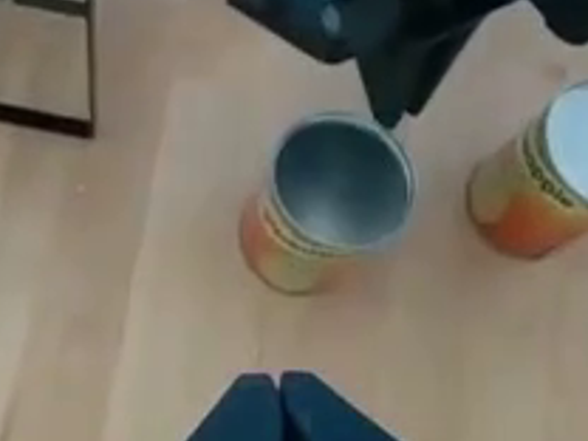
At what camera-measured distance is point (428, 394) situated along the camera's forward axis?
507 mm

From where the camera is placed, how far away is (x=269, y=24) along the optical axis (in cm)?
31.9

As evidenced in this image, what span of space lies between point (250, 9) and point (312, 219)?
0.393 ft

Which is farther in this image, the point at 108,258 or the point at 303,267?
the point at 108,258

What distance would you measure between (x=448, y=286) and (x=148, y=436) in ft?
0.614

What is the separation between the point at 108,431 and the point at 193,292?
0.087 m

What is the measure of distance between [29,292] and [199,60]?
0.169m

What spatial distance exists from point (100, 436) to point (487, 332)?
0.726 feet

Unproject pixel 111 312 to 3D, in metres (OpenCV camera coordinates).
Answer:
(-0.099, 0.050, 0.484)

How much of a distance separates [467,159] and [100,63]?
222mm

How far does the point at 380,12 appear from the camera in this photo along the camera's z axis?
316mm

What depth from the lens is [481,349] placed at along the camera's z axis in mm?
521

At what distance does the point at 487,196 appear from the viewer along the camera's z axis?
52.1 centimetres

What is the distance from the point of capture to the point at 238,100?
536 mm

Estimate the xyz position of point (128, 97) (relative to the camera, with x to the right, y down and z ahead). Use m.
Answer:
(-0.096, -0.071, 0.523)

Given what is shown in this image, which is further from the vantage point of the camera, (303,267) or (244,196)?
(244,196)

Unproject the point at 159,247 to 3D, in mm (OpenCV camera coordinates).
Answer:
(-75, 15, 500)

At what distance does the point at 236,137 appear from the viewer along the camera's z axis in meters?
0.529

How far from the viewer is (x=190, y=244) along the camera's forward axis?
1.656 feet

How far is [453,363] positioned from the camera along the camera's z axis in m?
0.516
